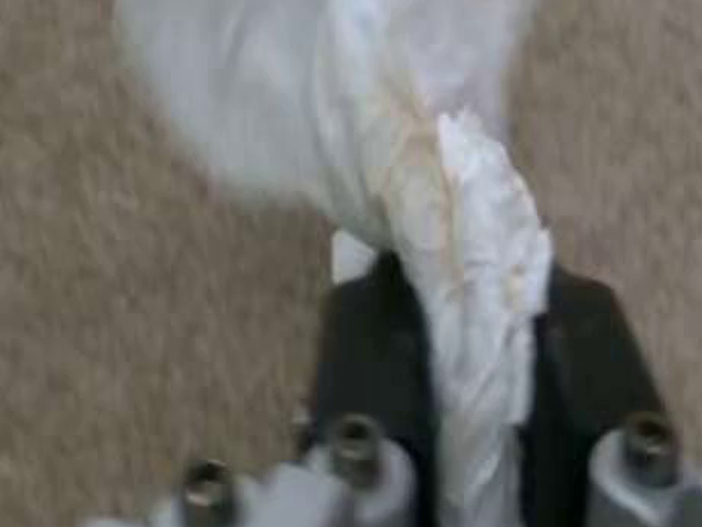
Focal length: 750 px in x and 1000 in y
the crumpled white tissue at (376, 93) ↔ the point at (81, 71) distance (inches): 3
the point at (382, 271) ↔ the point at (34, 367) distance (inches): 3
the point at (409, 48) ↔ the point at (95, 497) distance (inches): 3
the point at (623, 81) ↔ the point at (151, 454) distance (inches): 4
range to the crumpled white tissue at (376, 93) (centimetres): 11
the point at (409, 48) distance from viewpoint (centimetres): 12
